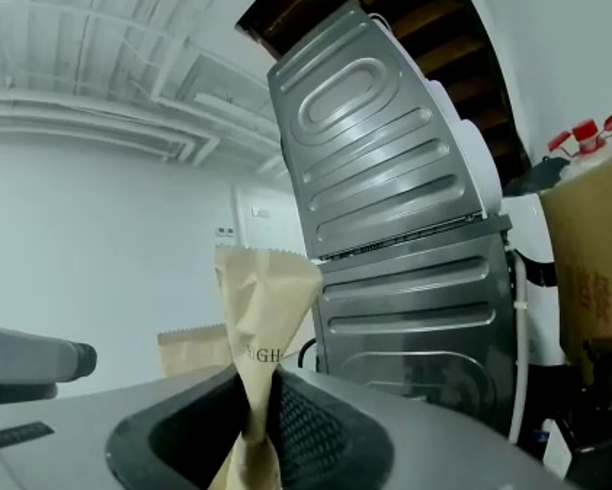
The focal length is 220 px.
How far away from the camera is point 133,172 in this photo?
59.56 inches

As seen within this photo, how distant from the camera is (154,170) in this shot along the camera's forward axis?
1.687 m

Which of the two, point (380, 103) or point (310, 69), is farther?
point (310, 69)

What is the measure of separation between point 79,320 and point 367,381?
176.4 centimetres

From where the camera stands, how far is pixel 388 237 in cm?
53.2

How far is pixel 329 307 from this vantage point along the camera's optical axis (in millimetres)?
620

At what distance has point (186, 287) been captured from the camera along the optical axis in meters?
1.679

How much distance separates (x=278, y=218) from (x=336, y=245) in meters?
2.295

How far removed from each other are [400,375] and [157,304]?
1.708 metres

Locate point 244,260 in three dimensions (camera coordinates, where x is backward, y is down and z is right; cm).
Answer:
(-8.5, 0.6, -2.4)

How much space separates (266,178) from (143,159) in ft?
5.247

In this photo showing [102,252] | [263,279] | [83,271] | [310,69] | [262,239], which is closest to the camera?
[263,279]

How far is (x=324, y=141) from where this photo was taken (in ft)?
2.096

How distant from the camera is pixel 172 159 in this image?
1.829 m

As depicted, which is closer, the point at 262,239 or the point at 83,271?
the point at 83,271

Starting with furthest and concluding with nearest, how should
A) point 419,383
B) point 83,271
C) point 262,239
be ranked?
point 262,239, point 83,271, point 419,383

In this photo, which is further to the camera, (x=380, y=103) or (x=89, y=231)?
(x=89, y=231)

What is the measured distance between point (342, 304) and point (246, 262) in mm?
548

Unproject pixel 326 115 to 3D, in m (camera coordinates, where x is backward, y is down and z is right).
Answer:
(-0.633, -0.397, 0.075)

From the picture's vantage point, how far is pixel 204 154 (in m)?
1.921

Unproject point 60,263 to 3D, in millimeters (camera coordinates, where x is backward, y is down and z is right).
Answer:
(-929, 120, -1686)

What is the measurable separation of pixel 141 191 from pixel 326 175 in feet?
5.771

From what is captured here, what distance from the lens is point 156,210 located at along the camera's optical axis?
5.324 ft
